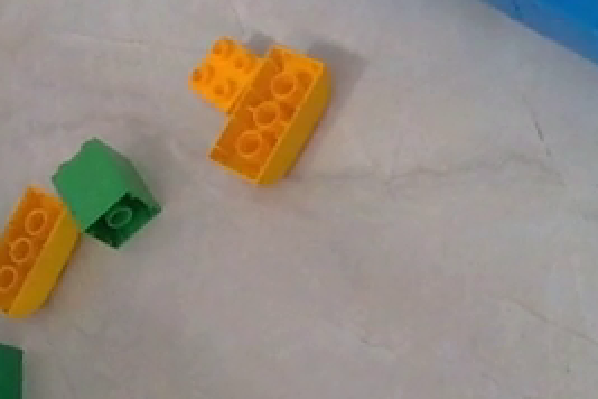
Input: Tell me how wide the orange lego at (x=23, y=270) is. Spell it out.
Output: Four centimetres.
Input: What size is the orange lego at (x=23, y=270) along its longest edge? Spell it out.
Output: Six centimetres.
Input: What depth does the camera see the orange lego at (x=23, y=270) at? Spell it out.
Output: Forty-five centimetres.
